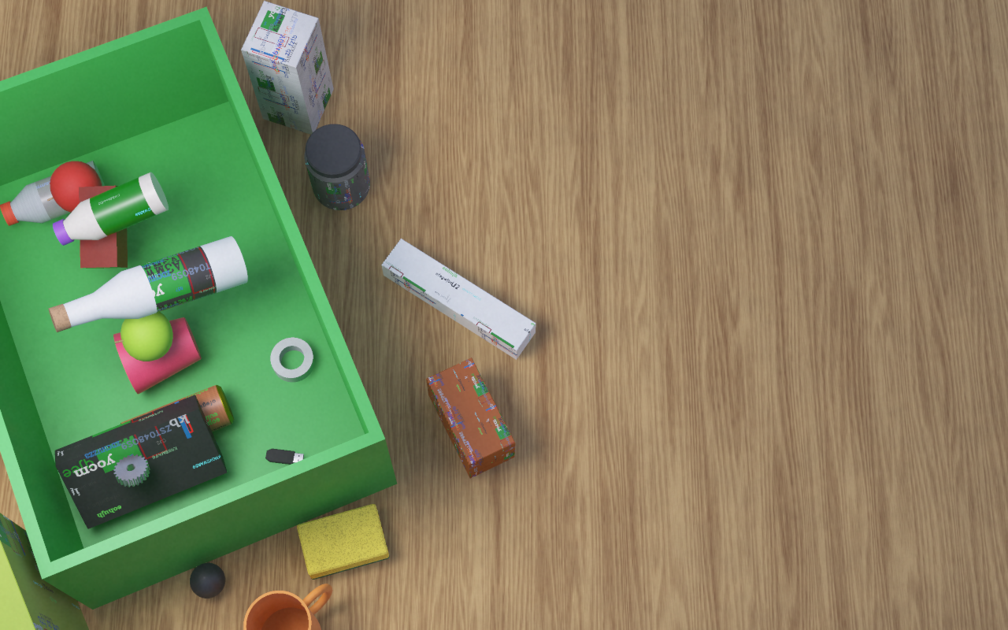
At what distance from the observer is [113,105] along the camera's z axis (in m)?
1.981

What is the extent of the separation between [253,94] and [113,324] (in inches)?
14.75

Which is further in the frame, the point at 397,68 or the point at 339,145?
the point at 397,68

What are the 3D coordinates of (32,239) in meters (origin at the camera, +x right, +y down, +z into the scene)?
(-0.624, -0.100, 2.020)

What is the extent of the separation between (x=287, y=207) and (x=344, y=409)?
29.0 cm

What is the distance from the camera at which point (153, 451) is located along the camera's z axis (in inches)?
72.56

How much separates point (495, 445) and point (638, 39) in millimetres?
637

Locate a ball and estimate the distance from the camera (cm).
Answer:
(207, 580), 183.2 cm

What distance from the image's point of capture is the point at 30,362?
77.28 inches

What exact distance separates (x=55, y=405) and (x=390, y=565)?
0.477m

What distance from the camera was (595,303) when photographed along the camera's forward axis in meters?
1.997

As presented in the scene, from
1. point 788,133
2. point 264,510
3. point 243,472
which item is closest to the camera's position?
point 264,510

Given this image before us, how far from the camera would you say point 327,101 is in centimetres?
209.1

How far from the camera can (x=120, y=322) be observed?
198.2 centimetres

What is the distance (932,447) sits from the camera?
6.346 ft

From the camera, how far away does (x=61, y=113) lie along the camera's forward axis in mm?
1946

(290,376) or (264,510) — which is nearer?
(264,510)

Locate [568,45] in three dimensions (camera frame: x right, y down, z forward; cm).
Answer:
(9.0, -37.5, 212.4)
